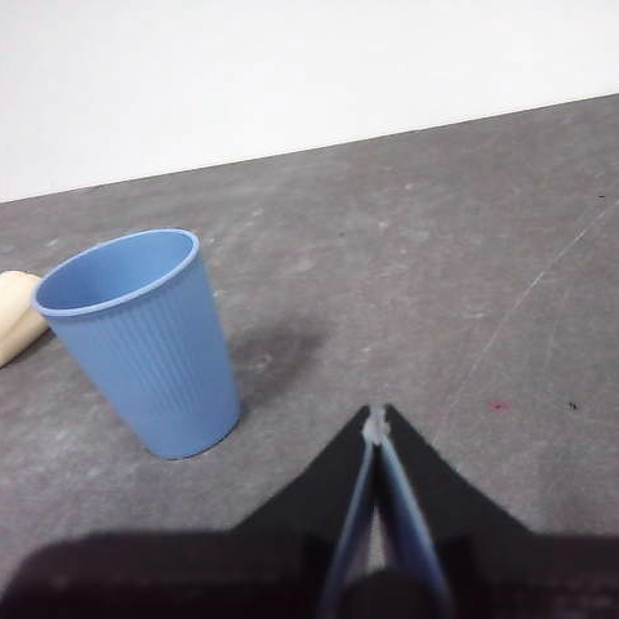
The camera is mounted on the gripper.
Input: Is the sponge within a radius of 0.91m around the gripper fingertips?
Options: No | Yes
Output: Yes
